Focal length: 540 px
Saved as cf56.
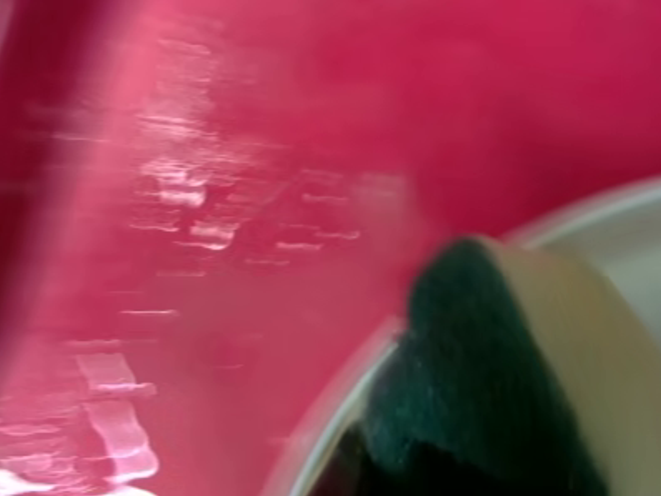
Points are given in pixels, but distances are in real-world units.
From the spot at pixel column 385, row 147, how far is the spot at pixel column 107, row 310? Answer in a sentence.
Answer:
The estimated distance from the spot at pixel column 107, row 310 to the spot at pixel column 385, row 147 is 62 millimeters.
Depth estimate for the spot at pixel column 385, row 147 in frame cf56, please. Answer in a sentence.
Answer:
The spot at pixel column 385, row 147 in frame cf56 appears at a camera distance of 104 millimeters.
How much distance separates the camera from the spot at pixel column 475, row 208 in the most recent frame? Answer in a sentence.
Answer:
Seen from the camera, the spot at pixel column 475, row 208 in the most recent frame lies at a depth of 103 millimeters.
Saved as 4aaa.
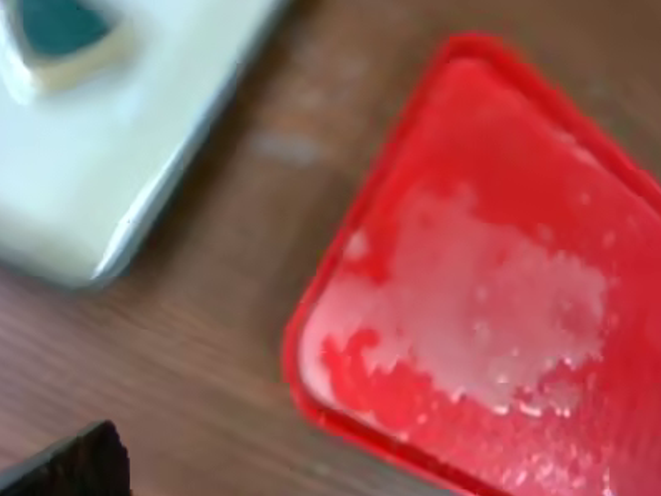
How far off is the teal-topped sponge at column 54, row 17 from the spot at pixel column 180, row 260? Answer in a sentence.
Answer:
The real-world distance between the spot at pixel column 180, row 260 and the teal-topped sponge at column 54, row 17 is approximately 139 millimeters.
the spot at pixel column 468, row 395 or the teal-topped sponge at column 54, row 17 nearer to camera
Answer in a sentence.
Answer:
Of the spot at pixel column 468, row 395 and the teal-topped sponge at column 54, row 17, the one in front from the camera's view is the teal-topped sponge at column 54, row 17.
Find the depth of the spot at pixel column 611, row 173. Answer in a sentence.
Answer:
The depth of the spot at pixel column 611, row 173 is 423 millimeters.
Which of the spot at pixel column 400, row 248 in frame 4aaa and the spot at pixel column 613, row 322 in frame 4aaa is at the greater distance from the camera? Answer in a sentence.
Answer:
Between the spot at pixel column 400, row 248 in frame 4aaa and the spot at pixel column 613, row 322 in frame 4aaa, the object deeper in the scene is the spot at pixel column 613, row 322 in frame 4aaa.
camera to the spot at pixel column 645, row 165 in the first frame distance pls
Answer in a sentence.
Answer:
The z-distance from the camera to the spot at pixel column 645, row 165 in the first frame is 101 millimeters.
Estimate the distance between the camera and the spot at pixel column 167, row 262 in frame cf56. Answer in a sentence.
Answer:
The range from the camera to the spot at pixel column 167, row 262 in frame cf56 is 108 millimeters.
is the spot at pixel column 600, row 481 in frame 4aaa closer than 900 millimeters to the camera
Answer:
yes
